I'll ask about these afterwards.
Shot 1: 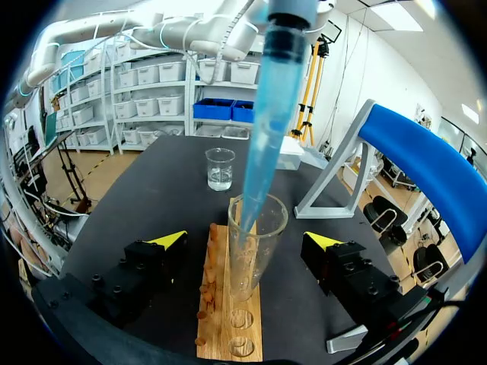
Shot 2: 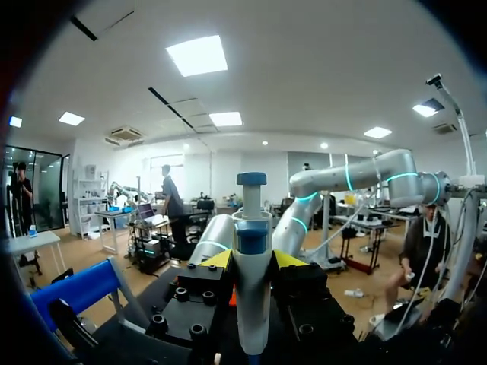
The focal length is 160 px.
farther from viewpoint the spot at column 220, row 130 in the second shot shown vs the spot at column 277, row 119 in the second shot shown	spot at column 220, row 130 in the second shot shown
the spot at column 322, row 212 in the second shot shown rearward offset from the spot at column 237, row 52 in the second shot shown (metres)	3.200
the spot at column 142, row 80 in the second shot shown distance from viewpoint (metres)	1.405
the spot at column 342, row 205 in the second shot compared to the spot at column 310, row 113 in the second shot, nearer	spot at column 310, row 113 in the second shot
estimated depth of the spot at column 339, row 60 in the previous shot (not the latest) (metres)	1.608
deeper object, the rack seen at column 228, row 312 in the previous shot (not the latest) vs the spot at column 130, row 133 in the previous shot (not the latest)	spot at column 130, row 133 in the previous shot (not the latest)
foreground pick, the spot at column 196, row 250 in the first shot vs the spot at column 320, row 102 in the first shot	spot at column 196, row 250 in the first shot
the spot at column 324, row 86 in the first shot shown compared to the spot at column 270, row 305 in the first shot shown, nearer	spot at column 270, row 305 in the first shot shown
